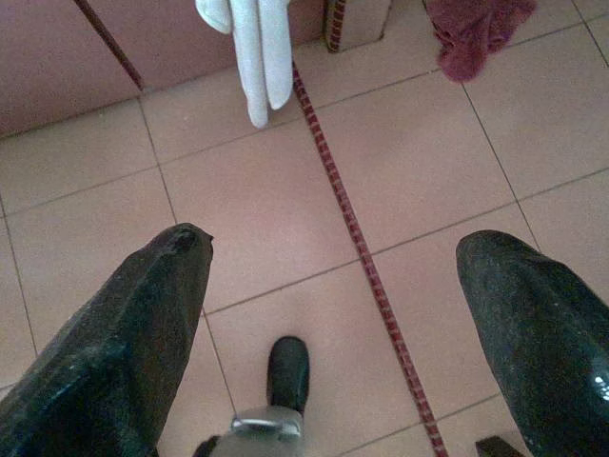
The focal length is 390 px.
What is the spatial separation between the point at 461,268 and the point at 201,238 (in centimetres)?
6.7

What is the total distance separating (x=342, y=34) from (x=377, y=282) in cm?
47.9

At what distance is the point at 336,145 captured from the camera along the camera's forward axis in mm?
741

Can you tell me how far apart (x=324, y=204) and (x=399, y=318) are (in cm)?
25.4

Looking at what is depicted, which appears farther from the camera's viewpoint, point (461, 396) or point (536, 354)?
point (461, 396)

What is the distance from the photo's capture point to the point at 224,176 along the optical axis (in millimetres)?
733

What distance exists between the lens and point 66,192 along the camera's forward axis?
2.366ft

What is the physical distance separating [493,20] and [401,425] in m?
0.78

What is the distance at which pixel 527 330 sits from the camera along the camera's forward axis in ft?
0.23

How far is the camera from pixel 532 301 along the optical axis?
0.224 ft

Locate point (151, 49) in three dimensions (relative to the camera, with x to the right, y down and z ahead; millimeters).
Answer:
(-258, -296, 642)

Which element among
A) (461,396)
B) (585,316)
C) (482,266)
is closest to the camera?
(585,316)

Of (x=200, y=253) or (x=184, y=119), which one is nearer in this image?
(x=200, y=253)

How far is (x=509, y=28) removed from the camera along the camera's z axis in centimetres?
74.2

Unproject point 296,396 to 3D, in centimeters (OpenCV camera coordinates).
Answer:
(-1.1, 29.4, 63.5)

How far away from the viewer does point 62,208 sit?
28.16 inches

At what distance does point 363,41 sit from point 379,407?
0.70 metres

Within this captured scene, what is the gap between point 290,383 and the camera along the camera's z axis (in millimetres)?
642

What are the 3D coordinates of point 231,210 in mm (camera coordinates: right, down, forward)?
(-136, -22, 722)

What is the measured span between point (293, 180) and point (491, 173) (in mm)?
387

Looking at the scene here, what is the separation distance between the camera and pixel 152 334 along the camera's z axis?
6.6 centimetres

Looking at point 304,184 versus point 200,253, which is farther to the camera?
point 304,184

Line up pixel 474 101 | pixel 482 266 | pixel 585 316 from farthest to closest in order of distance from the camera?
pixel 474 101
pixel 482 266
pixel 585 316
